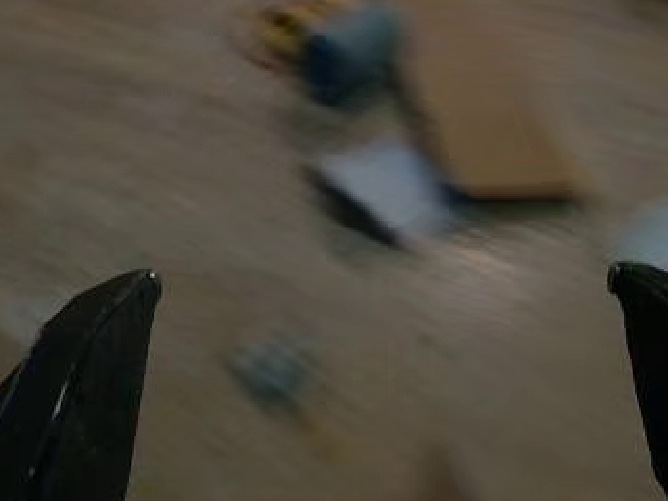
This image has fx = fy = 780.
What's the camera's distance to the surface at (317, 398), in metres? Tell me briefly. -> The surface at (317, 398) is at a depth of 0.203 m.
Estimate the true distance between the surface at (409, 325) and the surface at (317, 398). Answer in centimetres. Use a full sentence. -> The direct distance between the surface at (409, 325) and the surface at (317, 398) works out to 3.4 cm.
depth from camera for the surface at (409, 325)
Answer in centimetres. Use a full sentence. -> The z-distance from the camera to the surface at (409, 325) is 21.8 cm.
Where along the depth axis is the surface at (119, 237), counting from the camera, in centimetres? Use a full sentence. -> The camera is separated from the surface at (119, 237) by 24.3 cm.
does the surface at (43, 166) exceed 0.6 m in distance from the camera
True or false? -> False.
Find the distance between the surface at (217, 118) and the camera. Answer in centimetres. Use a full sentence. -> From the lens, the surface at (217, 118) is about 28.7 cm away.
